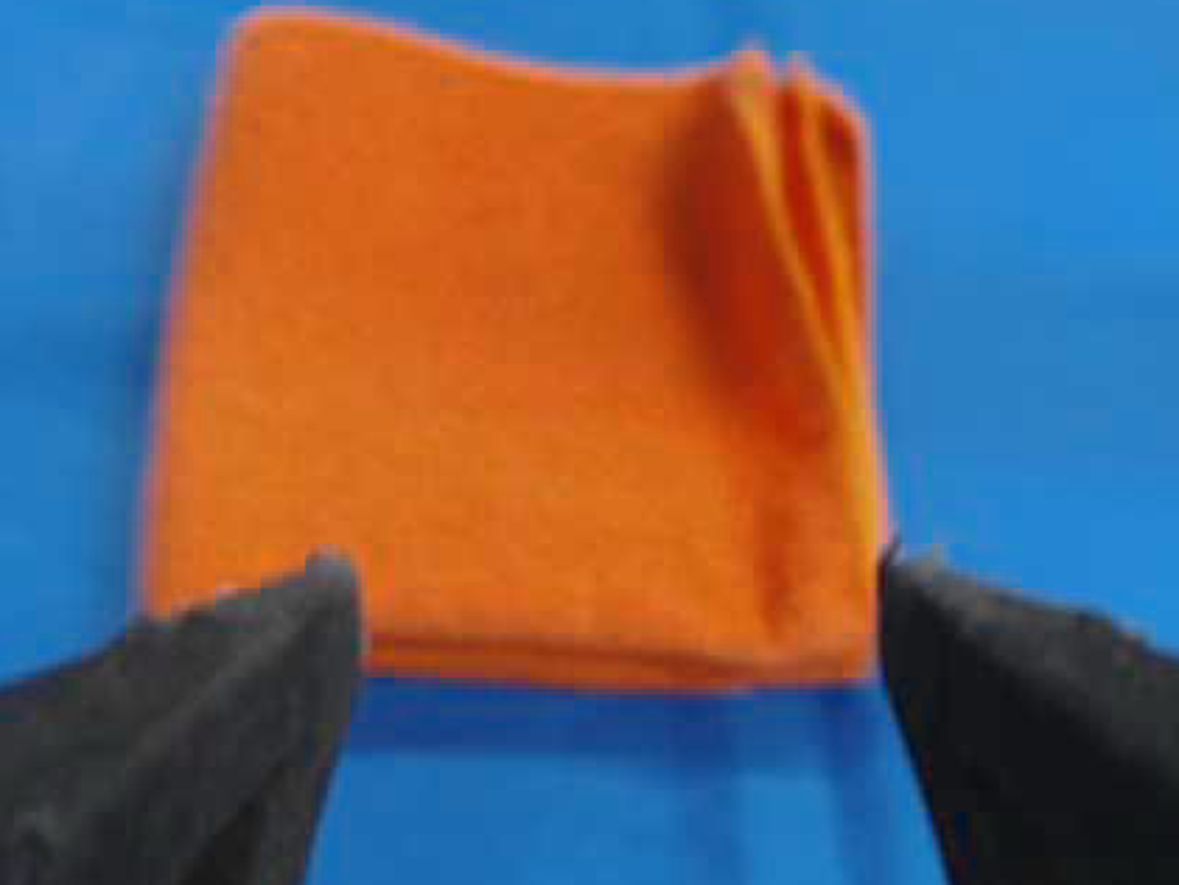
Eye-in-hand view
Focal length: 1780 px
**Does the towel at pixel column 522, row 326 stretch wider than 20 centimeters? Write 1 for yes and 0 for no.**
0

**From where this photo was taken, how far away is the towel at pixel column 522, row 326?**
37.3 centimeters

